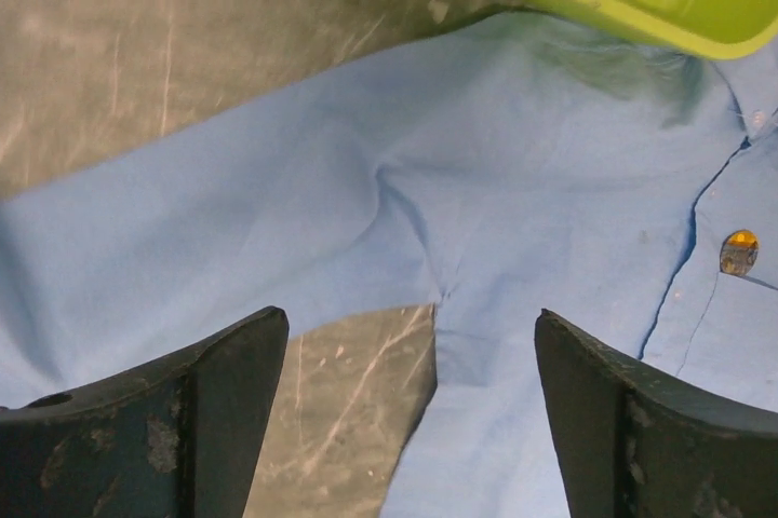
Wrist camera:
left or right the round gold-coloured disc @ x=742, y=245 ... Right.
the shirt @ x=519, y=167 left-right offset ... 6.3 centimetres right.
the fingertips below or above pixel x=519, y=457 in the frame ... Above.
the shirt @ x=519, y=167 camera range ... 29.7 centimetres.
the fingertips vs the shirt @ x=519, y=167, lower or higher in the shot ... Lower.
